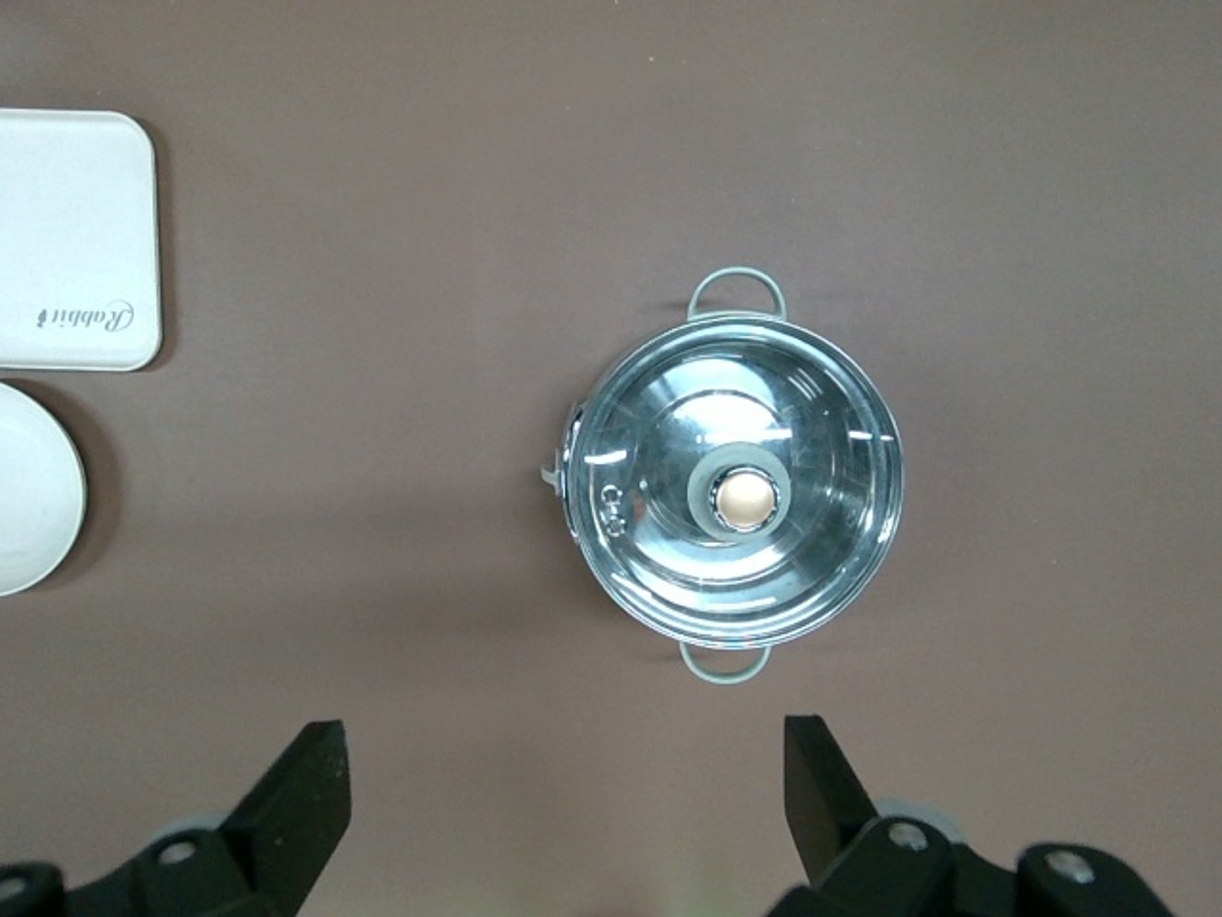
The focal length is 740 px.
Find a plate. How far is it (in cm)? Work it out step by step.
Pixel: (41, 463)
Edge pixels: (42, 407), (42, 577)
Span in the image = 577 - 407 = 170 px
True span: about 15.3 cm
Distance from the camera = focal length * true span / span in the image = 740 * 15.3 / 170 = 66.6 cm
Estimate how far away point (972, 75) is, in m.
0.614
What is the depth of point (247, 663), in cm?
68.8
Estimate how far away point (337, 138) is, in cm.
63.1
